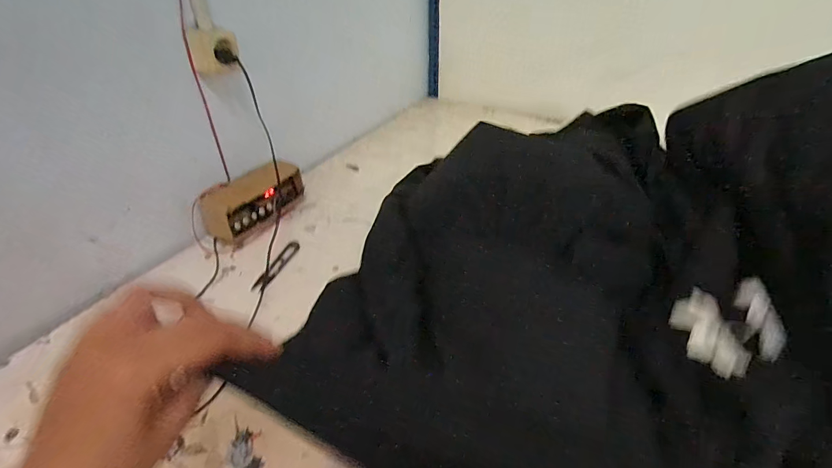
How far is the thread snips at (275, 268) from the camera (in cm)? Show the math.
Edges: (295, 240), (252, 290)
True span ≈ 10.9 cm
Span in pixels = √((295 - 252)² + (290 - 240)²) = 66 px
Focal length ≈ 390 px
Distance from the camera = focal length × true span / span in pixels = 390 × 10.9 / 66 = 64.4 cm
